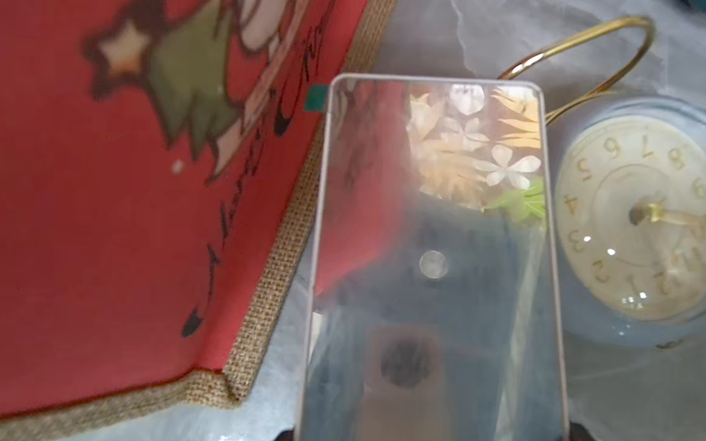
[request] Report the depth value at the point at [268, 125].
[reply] 15 cm
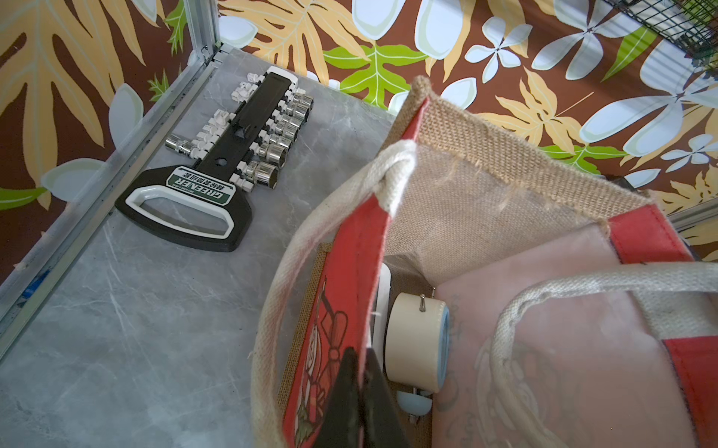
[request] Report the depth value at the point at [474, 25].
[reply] 41 cm
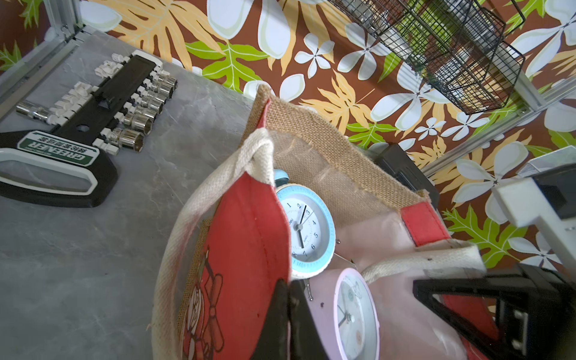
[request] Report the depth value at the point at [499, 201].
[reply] 16 cm
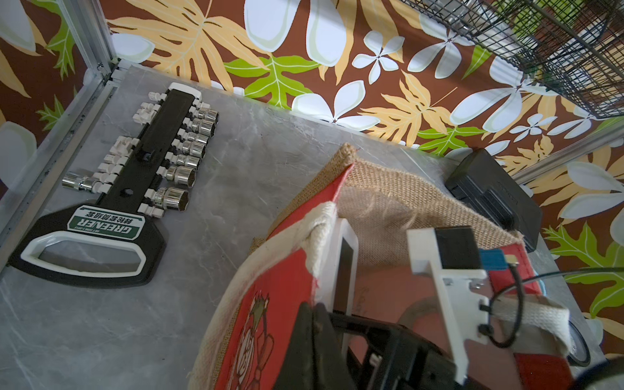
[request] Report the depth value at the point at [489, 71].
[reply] 46 cm
